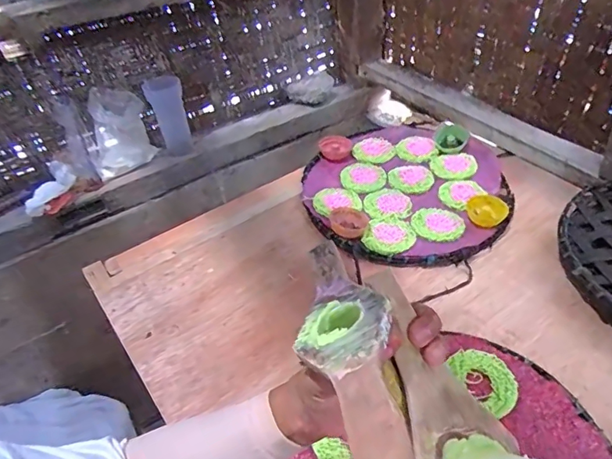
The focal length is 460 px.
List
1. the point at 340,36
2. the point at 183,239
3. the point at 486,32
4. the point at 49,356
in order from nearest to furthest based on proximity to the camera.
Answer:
the point at 183,239
the point at 486,32
the point at 49,356
the point at 340,36

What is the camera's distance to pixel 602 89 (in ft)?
2.869

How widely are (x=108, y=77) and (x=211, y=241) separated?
53.8 cm

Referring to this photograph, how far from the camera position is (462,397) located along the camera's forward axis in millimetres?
326

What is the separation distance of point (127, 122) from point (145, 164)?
98 mm

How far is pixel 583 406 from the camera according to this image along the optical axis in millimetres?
504

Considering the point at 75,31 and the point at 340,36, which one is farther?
the point at 340,36

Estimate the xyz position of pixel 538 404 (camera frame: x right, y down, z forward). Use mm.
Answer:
(254, 191, 495)

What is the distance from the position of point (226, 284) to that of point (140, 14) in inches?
24.90

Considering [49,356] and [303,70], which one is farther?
[303,70]

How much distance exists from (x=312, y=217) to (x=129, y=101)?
1.910 ft

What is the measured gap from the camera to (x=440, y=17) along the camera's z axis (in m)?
1.116

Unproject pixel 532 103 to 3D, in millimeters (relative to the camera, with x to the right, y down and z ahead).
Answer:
(503, -280, 1011)

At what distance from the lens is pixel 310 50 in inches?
50.56

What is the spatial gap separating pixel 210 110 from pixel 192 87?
8.1cm

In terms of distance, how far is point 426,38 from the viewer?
1162mm

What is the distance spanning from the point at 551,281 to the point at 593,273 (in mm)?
53

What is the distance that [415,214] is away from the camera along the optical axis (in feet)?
2.467

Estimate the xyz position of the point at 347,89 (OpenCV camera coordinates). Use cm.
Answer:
(11.9, -40.3, 132.1)

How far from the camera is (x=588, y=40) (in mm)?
863

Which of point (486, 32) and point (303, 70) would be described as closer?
point (486, 32)

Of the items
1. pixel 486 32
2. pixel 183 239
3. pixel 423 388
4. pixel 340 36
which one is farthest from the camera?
pixel 340 36

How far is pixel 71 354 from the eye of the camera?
3.832 ft
